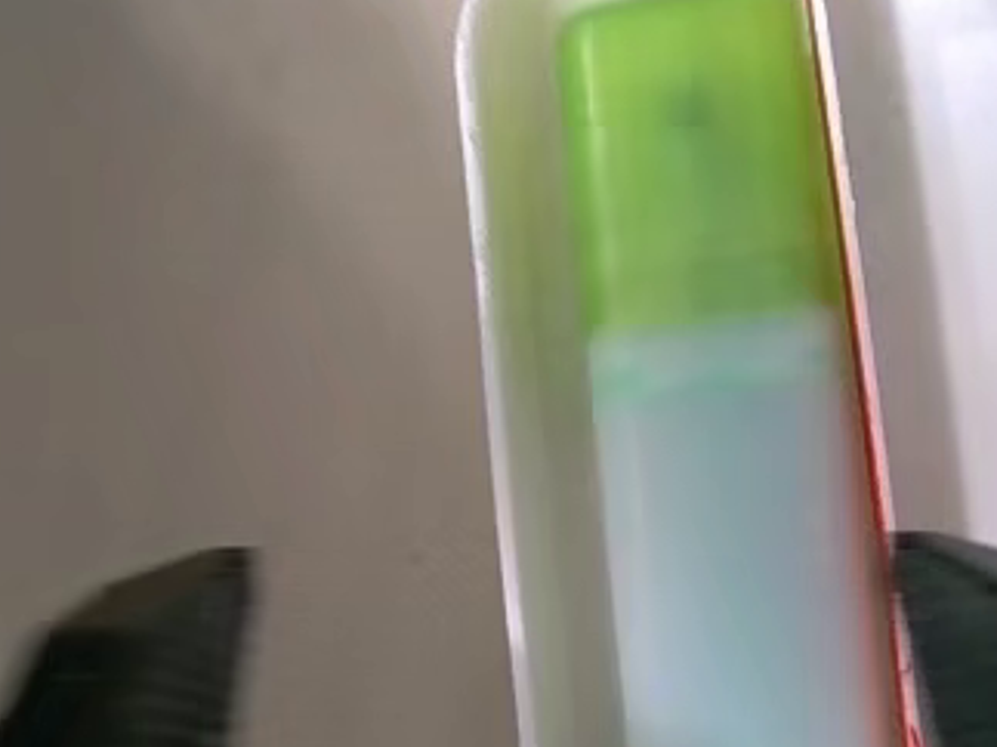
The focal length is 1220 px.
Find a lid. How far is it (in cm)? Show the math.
Position in the image: (702, 217)
Edge pixels: (569, 172), (823, 137)
Size in pixels = √((823 - 569)² + (172 - 137)²) = 256 px
Real size ≈ 2.9 cm
Distance from the camera = focal length · real size / size in pixels = 1220 · 2.9 / 256 = 13.8 cm
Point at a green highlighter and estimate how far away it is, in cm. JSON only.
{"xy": [730, 442], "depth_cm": 13.4}
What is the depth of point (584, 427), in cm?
14.0
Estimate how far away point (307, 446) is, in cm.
15.1
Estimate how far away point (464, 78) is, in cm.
14.0
